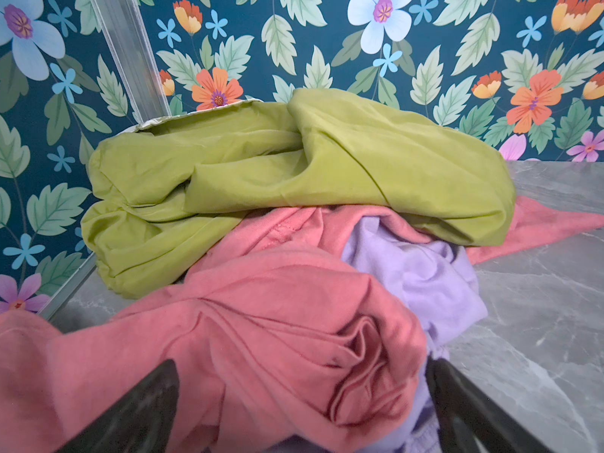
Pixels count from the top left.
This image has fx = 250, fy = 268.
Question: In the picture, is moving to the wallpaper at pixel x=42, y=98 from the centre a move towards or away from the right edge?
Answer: away from

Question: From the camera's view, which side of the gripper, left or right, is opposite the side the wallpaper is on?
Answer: right

